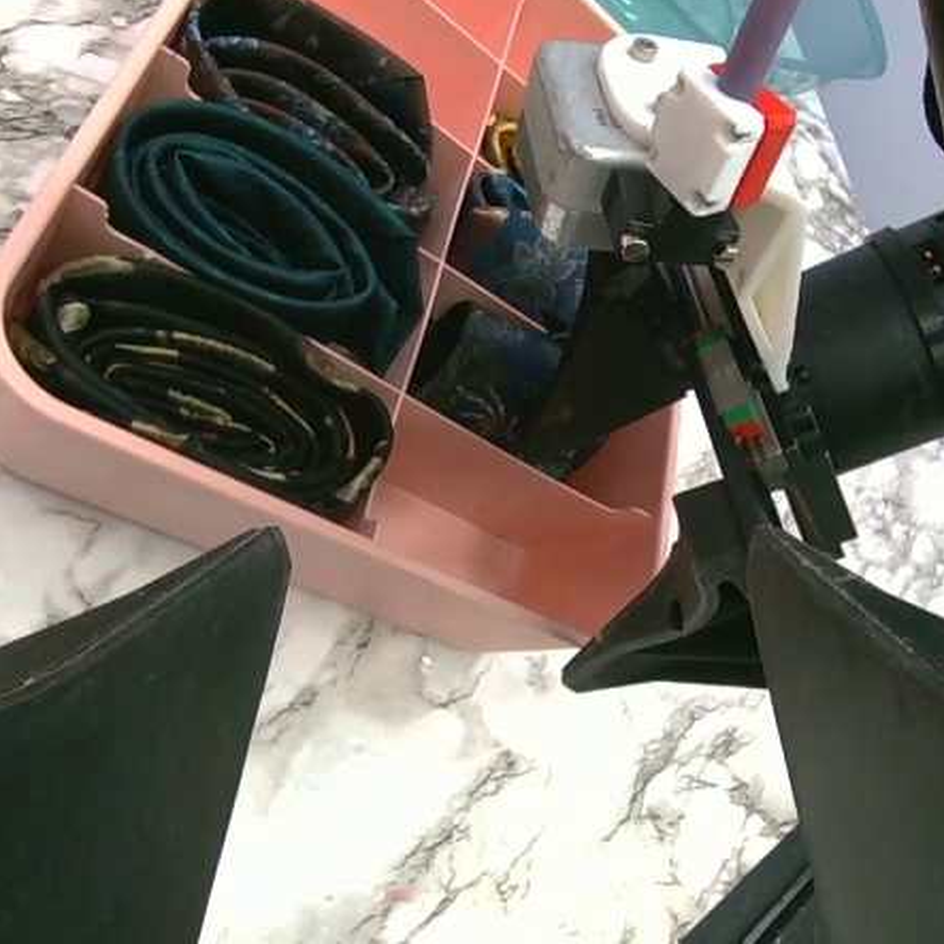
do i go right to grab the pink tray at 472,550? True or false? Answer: False.
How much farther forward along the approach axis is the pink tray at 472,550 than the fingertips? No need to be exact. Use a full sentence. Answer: The fingertips would come level with the pink tray at 472,550 after a forward move of 118 millimetres.
